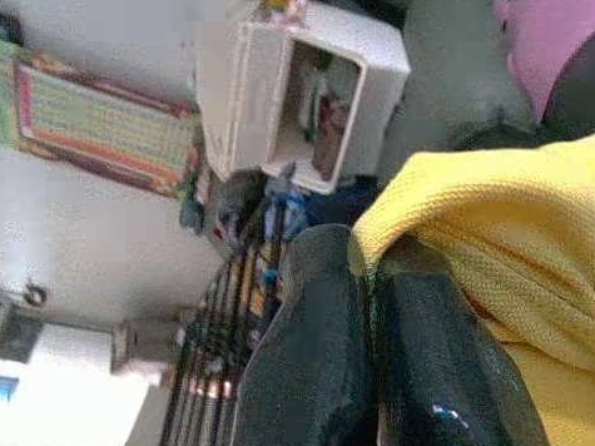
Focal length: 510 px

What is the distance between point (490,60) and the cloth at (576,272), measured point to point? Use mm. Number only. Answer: 986
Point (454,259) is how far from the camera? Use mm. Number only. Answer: 90
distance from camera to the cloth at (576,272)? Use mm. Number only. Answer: 87
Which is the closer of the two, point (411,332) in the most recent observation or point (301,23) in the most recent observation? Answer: point (411,332) in the most recent observation
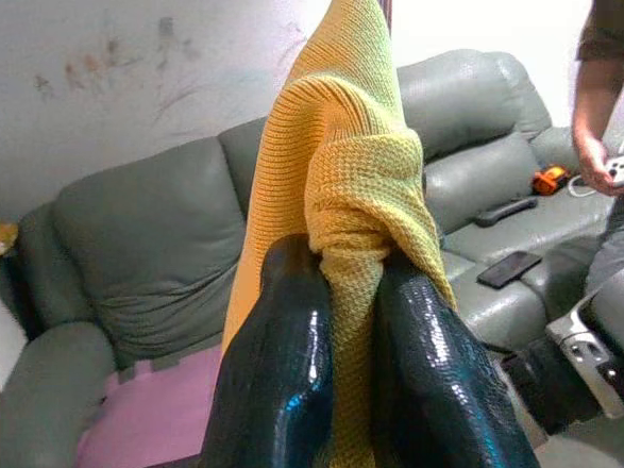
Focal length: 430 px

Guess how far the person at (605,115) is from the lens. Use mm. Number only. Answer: 919
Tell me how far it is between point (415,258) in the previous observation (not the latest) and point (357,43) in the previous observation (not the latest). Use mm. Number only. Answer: 1152
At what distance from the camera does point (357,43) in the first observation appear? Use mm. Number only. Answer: 1145
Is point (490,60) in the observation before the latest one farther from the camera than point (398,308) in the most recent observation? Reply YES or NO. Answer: YES
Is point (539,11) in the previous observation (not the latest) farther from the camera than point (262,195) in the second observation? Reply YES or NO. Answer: YES
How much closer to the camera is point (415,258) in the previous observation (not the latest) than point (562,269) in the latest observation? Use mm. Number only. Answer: 962
